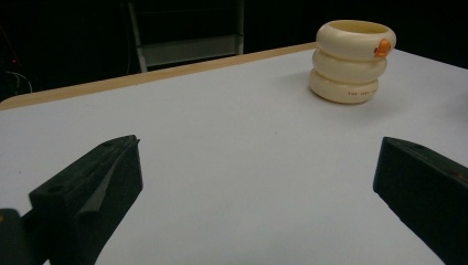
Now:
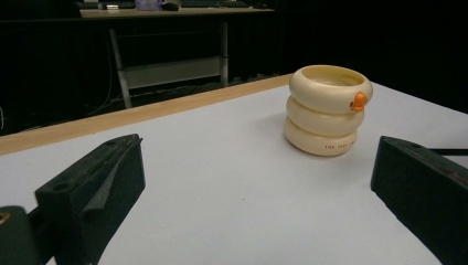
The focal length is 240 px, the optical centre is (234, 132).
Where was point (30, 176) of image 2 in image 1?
[92, 113]
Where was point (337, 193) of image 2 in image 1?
[359, 131]
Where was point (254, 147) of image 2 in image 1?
[282, 96]
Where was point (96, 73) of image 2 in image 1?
[116, 50]
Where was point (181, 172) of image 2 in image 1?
[219, 113]
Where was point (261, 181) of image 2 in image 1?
[290, 121]
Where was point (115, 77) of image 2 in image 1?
[134, 55]
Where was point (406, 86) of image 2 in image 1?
[427, 54]
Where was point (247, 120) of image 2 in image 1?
[274, 77]
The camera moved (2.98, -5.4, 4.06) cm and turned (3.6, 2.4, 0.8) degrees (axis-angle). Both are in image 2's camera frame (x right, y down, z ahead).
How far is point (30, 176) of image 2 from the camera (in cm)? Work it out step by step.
Same point in image 1: (92, 113)
Lens distortion: small
With the camera's turn undone = (92, 113) rotated by (-3.6, -2.4, -0.8) degrees = (78, 130)
Shift in x = 78 − 30 = 48 px
Pixels from centre = 78 − 234 = -156 px
Depth = (focal length × move right − pixels from centre × move ahead) ÷ shift = (240 × 2.98 − (-156) × 4.06) ÷ 48 = (715.2 − (-633.36)) ÷ 48 = 1348.56 ÷ 48 = 28.1 cm
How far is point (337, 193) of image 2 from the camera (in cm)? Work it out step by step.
Same point in image 1: (359, 131)
Lens distortion: small
With the camera's turn undone = (359, 131) rotated by (-3.6, -2.4, -0.8) degrees = (347, 144)
Shift in y = 144 − 193 = -49 px
Pixels from centre = 144 − 132 = 12 px
Depth = (focal length × move down − pixels from centre × move ahead) ÷ shift = (240 × (-5.4) − 12 × 4.06) ÷ (-49) = (-1296 − 48.72) ÷ (-49) = -1344.72 ÷ (-49) = 27.4 cm
